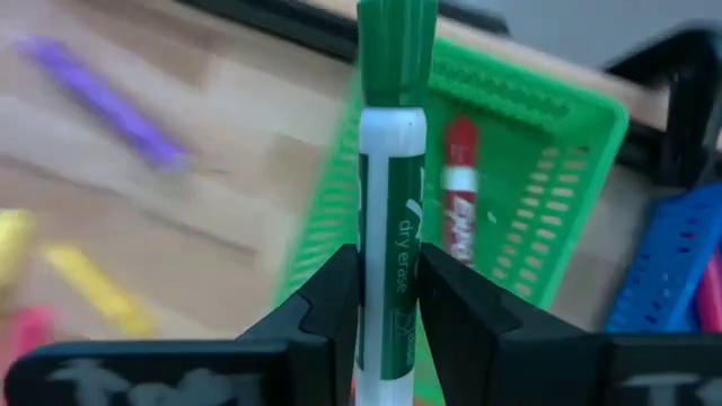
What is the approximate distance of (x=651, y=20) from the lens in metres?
0.205

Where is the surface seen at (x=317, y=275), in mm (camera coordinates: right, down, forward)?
(-9, 17, 82)

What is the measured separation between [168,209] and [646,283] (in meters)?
0.272

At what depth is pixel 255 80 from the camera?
0.224 metres

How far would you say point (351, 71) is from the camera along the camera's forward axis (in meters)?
0.218

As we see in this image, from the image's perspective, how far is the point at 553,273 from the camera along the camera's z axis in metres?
0.156

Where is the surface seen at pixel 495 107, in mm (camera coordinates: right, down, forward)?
(71, -48, 190)

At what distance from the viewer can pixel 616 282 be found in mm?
205

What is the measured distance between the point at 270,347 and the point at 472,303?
4.7 cm

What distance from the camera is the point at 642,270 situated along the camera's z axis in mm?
190

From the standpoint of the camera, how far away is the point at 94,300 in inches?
9.41

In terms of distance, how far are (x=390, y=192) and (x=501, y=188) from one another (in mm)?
143

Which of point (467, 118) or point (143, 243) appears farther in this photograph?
point (143, 243)

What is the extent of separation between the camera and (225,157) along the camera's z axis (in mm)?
228

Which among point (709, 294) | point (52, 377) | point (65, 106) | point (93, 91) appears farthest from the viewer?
point (65, 106)

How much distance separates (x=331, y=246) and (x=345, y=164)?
0.046 meters

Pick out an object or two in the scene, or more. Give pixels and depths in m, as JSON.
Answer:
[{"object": "green cap", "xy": [396, 54], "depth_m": 0.077}, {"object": "green bin", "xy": [530, 159], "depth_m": 0.203}, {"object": "red marker", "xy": [459, 186], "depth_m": 0.194}]

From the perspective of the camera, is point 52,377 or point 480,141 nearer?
point 52,377
